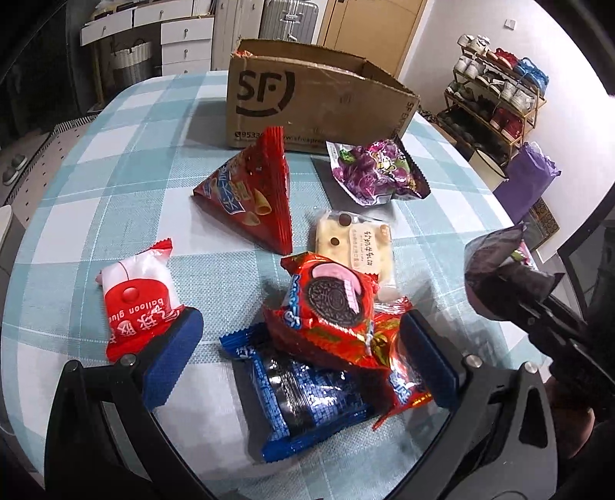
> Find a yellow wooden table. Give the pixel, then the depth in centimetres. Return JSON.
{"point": null, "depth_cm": null}
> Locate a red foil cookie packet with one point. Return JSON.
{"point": [331, 304]}
